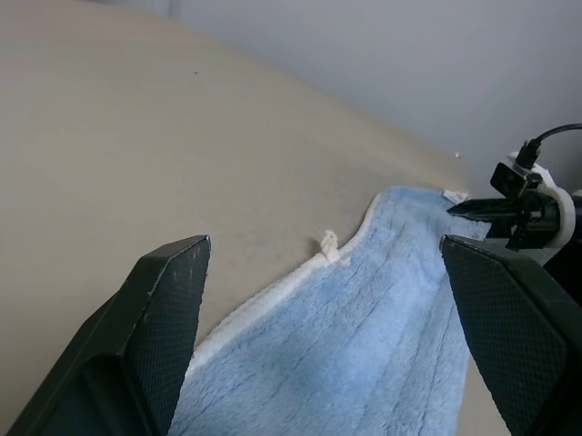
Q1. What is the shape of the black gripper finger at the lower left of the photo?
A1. Angular and wedge-like

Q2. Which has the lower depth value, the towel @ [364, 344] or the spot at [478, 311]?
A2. The spot at [478, 311]

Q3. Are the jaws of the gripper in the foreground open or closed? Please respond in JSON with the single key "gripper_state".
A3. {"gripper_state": "open"}

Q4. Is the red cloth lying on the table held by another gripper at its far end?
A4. The cloth at whose far end another gripper is positioned is light blue, not red.

